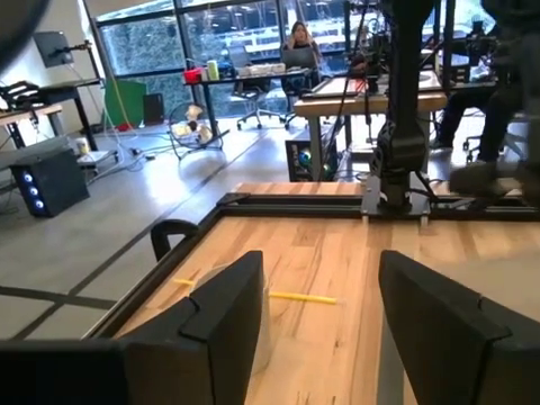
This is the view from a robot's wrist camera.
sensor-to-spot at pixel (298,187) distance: 35.2 in
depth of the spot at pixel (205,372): 2.2 in
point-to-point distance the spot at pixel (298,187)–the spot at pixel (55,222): 130.4 in
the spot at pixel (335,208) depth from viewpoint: 29.8 in
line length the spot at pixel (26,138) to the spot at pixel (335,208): 172.6 in
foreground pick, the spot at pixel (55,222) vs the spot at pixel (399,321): the spot at pixel (399,321)
